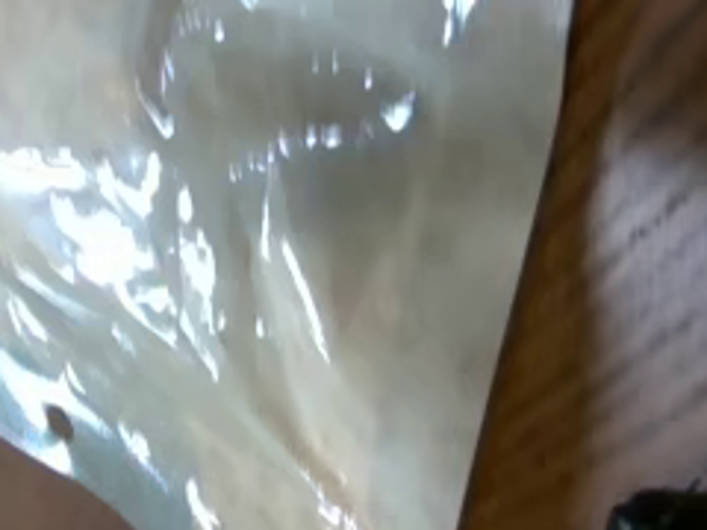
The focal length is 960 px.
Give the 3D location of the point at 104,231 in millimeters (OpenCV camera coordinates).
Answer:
(-35, -5, 129)

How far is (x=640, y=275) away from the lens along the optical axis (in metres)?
0.092

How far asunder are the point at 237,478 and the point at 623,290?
0.069m

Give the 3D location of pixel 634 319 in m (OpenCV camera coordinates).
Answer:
(0.025, 0.005, 0.094)

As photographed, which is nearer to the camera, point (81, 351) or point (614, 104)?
point (614, 104)

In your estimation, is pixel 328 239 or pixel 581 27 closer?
pixel 581 27

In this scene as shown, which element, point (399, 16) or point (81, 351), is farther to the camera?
point (81, 351)

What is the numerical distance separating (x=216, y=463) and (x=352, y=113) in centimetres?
6.4

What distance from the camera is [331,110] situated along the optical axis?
10.2cm

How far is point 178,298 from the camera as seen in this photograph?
128 mm

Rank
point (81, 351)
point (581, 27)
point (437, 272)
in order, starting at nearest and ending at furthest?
point (581, 27) → point (437, 272) → point (81, 351)

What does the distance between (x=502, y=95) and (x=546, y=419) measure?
35mm

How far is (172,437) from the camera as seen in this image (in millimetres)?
146

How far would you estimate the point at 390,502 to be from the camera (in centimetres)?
12.4

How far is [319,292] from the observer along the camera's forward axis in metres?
0.114

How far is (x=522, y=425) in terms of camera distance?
11.0cm

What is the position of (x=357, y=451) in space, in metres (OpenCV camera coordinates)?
(0.000, 0.023, 0.122)

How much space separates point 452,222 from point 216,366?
0.144ft

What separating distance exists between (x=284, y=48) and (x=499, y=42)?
0.075 ft

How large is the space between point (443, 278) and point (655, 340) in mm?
22

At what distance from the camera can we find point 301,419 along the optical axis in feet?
0.410

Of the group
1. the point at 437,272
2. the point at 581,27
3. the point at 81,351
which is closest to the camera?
the point at 581,27

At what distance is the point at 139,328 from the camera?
0.136m
